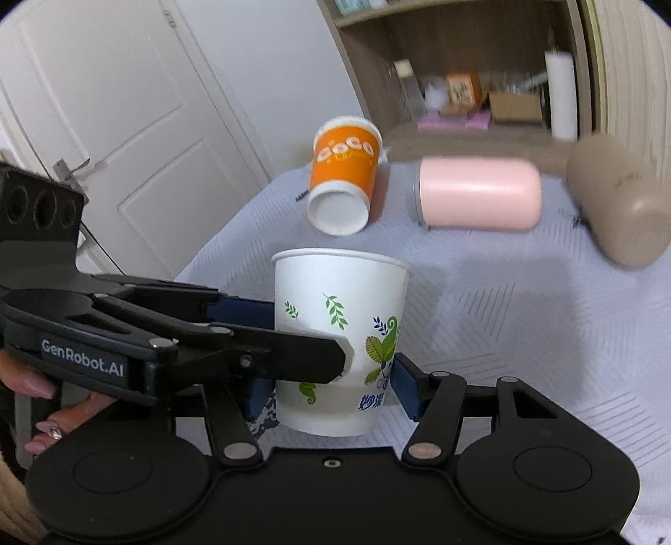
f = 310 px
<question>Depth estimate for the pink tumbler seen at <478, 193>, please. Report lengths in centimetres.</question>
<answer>21.9 centimetres.</answer>
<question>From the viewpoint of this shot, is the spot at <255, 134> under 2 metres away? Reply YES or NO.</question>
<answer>YES.</answer>
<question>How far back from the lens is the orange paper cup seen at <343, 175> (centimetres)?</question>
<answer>28.4 centimetres.</answer>
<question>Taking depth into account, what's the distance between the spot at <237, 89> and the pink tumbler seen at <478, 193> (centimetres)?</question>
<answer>140.1 centimetres.</answer>
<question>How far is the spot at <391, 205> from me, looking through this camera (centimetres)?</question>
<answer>32.2 centimetres.</answer>
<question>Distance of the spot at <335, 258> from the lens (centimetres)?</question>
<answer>10.8 centimetres.</answer>
